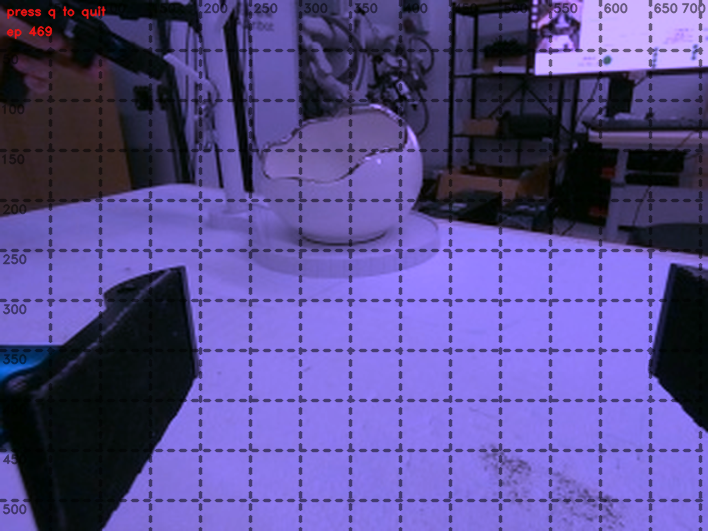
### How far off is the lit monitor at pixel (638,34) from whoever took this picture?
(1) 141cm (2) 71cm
(1)

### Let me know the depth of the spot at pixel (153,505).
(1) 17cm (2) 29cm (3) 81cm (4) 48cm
(1)

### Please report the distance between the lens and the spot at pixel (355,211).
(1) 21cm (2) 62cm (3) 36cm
(3)

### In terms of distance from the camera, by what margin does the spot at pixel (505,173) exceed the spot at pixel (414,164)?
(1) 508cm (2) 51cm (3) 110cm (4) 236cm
(4)

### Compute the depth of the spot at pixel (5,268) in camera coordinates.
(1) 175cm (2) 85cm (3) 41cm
(3)

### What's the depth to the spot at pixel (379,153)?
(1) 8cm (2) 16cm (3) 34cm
(3)

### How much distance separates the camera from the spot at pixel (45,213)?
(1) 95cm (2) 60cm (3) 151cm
(2)

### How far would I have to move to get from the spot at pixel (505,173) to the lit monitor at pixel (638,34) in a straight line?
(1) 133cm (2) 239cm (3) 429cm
(1)

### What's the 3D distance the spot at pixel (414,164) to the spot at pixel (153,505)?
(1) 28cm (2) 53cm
(1)

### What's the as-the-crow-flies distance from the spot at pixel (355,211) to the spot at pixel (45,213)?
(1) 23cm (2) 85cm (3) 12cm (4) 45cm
(4)

